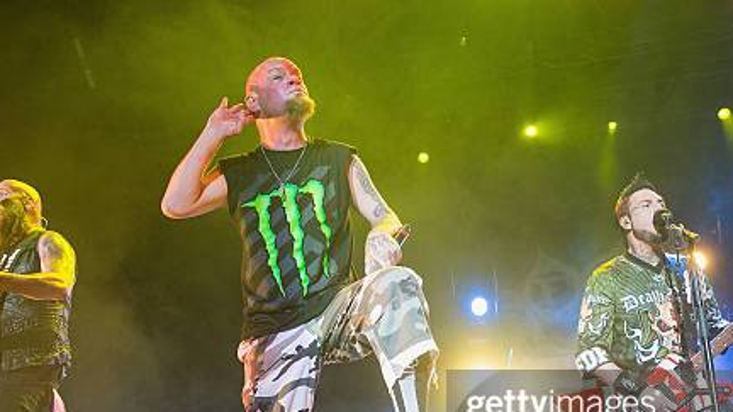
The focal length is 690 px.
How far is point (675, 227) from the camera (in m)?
4.027
